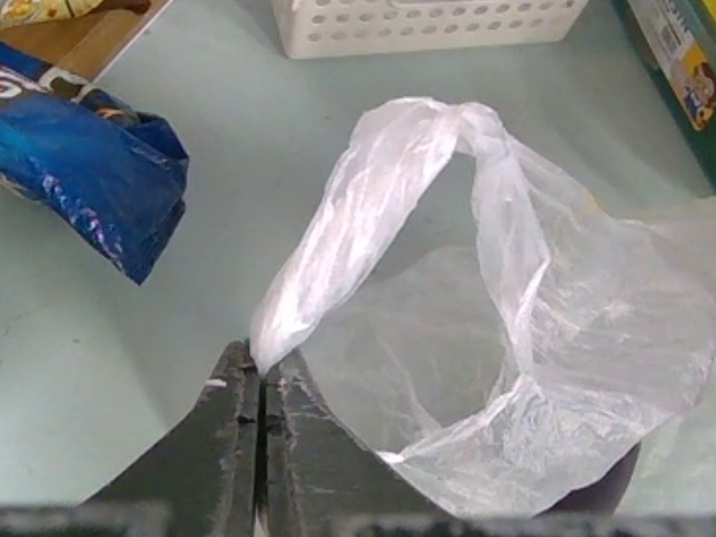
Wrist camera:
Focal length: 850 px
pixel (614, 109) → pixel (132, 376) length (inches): 14
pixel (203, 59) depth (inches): 20
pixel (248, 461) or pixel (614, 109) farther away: pixel (614, 109)
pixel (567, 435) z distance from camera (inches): 9
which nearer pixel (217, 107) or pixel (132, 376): pixel (132, 376)
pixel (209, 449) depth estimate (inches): 4
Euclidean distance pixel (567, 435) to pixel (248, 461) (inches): 5
